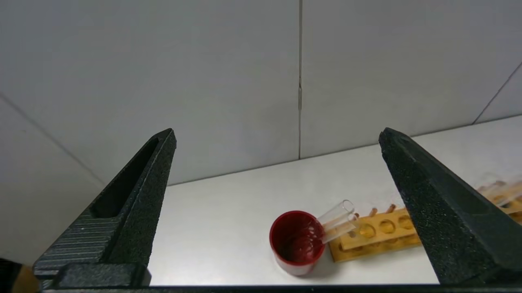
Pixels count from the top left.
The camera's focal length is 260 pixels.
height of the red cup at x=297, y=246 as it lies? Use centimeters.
It stands 9.1 centimetres high.
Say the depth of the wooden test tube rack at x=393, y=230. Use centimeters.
Looks like 37.9 centimetres.
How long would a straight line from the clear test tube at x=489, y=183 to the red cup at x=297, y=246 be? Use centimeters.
I get 37.9 centimetres.
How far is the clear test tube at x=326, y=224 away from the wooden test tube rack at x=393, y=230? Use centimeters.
Just about 10.6 centimetres.
